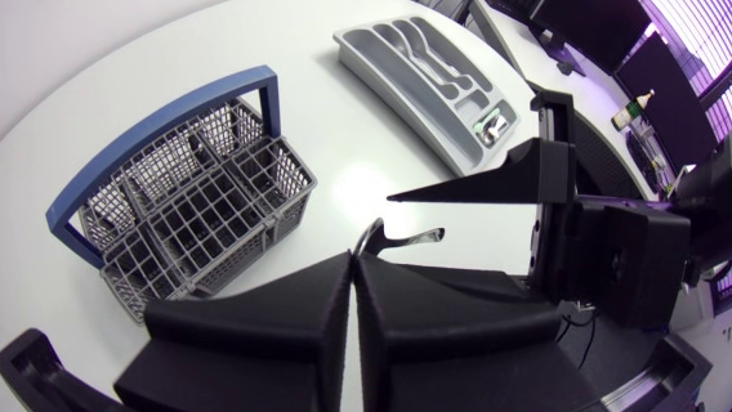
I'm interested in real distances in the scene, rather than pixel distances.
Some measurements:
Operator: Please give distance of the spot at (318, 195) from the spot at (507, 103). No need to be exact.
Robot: 48 cm.
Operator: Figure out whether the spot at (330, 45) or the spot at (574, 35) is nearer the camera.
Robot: The spot at (330, 45).
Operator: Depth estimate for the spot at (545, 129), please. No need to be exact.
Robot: 13 cm.
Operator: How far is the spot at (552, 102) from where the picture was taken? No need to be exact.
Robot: 12 cm.
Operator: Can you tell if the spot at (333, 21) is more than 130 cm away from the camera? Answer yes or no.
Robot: No.
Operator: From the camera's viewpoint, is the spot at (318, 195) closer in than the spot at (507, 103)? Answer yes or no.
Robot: Yes.
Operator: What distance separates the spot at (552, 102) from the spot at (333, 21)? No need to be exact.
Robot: 61 cm.
